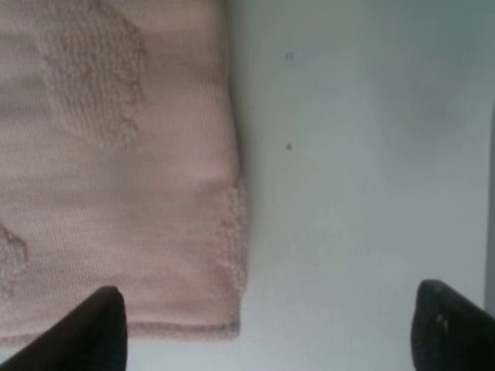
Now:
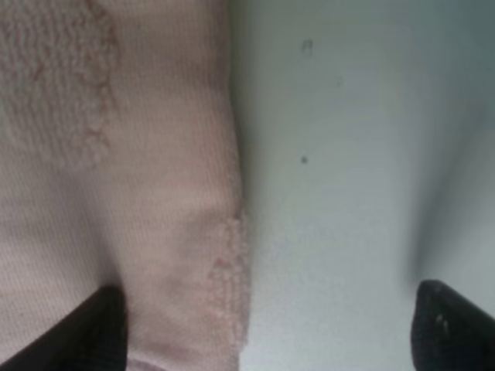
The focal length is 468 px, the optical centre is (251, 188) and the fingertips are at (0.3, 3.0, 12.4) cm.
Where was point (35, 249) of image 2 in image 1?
[78, 214]
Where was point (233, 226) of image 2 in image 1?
[232, 193]
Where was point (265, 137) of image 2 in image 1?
[258, 131]
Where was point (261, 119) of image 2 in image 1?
[254, 116]
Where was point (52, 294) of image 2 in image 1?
[87, 254]
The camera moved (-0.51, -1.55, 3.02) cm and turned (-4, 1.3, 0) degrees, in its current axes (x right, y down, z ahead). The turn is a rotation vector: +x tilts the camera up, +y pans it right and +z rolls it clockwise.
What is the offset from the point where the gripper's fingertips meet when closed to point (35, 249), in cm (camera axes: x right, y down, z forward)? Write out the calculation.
In image 1: (78, 214)
Lens distortion: small
With the camera's turn undone = (78, 214) rotated by (4, -1.3, 0) degrees = (66, 181)
Disparity in y = 181 − 249 = -68 px
Pixels from centre = 181 − 188 = -7 px
Depth = (focal length × move down − pixels from centre × move ahead) ÷ disparity = (468 × (-1.55) − (-7) × 3.02) ÷ (-68) = (-725.4 − (-21.14)) ÷ (-68) = -704.26 ÷ (-68) = 10.4 cm
Right of the camera = (x − centre x) × depth ÷ focal length = (35 − 251) × 10.4 ÷ 468 = -4.8 cm
Down from the camera = (y − centre y) × depth ÷ focal length = (249 − 188) × 10.4 ÷ 468 = 1.4 cm
Offset = (right, down, depth) − fingertips = (-4.8, 1.4, 10.4) − (0.3, 3.0, 12.4) = (-5.1, -1.6, -2.0) cm
Between the fingers? no
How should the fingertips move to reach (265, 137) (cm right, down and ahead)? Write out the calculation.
In image 1: (258, 131)
Lens distortion: small
With the camera's turn undone = (258, 131) rotated by (4, -1.3, 0) degrees = (247, 98)
Disparity in y = 98 − 137 = -39 px
Pixels from centre = 98 − 188 = -90 px
Depth = (focal length × move down − pixels from centre × move ahead) ÷ disparity = (468 × (-1.55) − (-90) × 3.02) ÷ (-39) = (-725.4 − (-271.8)) ÷ (-39) = -453.6 ÷ (-39) = 11.6 cm
Right of the camera = (x − centre x) × depth ÷ focal length = (265 − 251) × 11.6 ÷ 468 = 0.3 cm
Down from the camera = (y − centre y) × depth ÷ focal length = (137 − 188) × 11.6 ÷ 468 = -1.3 cm
Offset = (right, down, depth) − fingertips = (0.3, -1.3, 11.6) − (0.3, 3.0, 12.4) = (0.0, -4.3, -0.8) cm
Between the fingers? no
